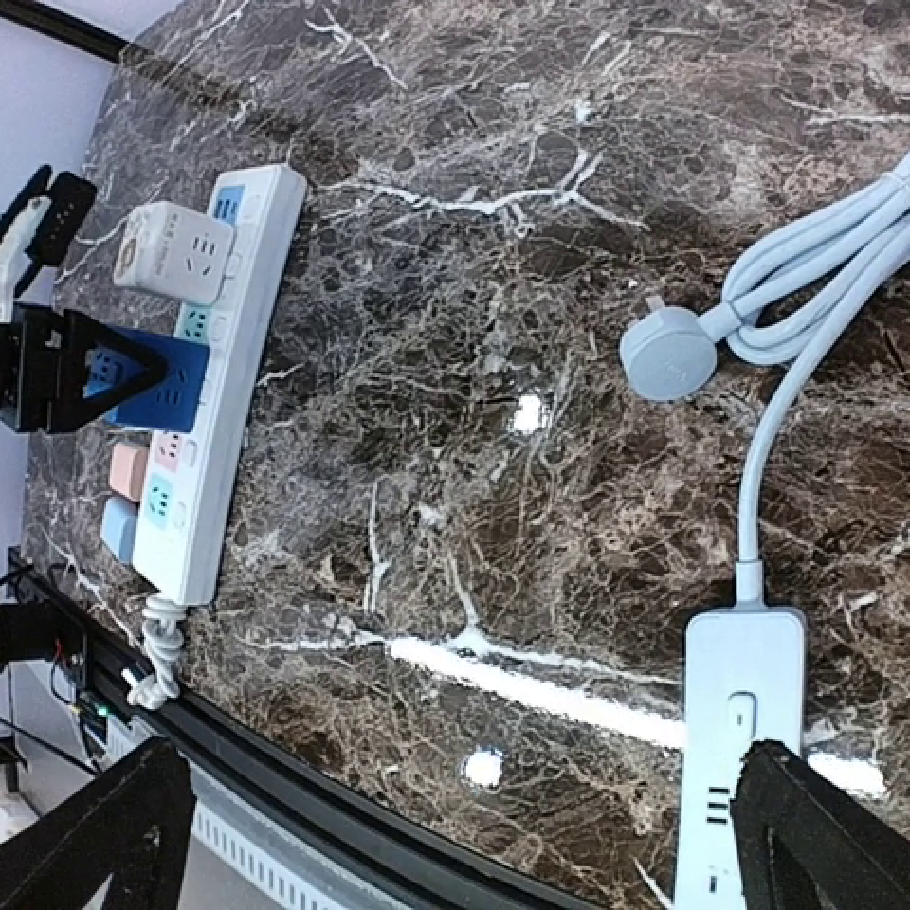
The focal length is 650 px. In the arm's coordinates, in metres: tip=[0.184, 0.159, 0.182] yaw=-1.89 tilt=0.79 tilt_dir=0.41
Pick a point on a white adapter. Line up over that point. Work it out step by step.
White adapter: at (175, 247)
Spot straight below the gripper: (700, 637)
Offset right in the image: about -0.290 m
Offset up in the image: about 0.213 m
Image right, in the arm's axes = (cos(yaw), sin(yaw)) = (cos(-1.89), sin(-1.89)) = (-0.314, -0.949)
Image up, in the arm's axes = (-sin(yaw), cos(yaw)) = (0.949, -0.314)
Move = offset right * image right + offset up * image up = -0.290 * (-0.314, -0.949) + 0.213 * (0.949, -0.314) = (0.293, 0.208) m
New position = tip + move = (0.184, 0.159) + (0.293, 0.208) = (0.477, 0.367) m
Distance to move = sqrt(0.293^2 + 0.208^2) = 0.359 m
Lined up to begin with (within 0.02 m)? 0.359 >= 0.02, so no
